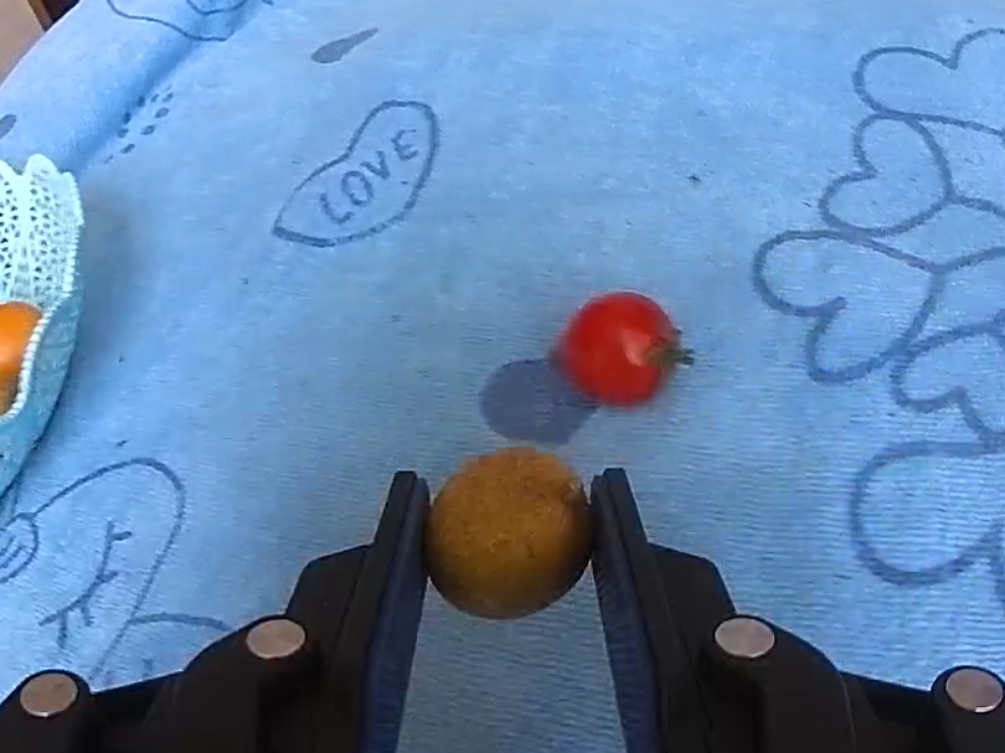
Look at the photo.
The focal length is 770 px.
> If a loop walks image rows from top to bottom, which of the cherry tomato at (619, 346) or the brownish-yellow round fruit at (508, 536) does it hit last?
The brownish-yellow round fruit.
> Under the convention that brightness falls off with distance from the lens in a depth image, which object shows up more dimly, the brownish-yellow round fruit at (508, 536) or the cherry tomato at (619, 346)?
The cherry tomato.
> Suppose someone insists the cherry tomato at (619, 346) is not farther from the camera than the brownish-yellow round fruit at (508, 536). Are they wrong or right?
Wrong.
